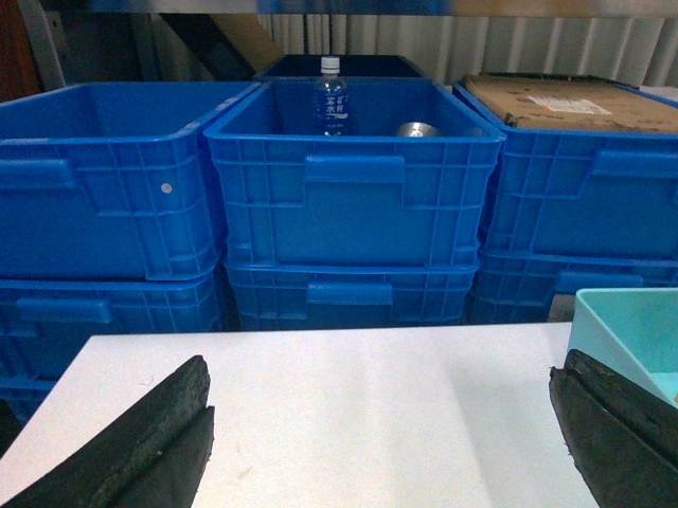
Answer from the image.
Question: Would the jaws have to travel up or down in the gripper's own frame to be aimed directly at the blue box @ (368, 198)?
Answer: down

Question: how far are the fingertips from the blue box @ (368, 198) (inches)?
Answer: approx 15.1 inches

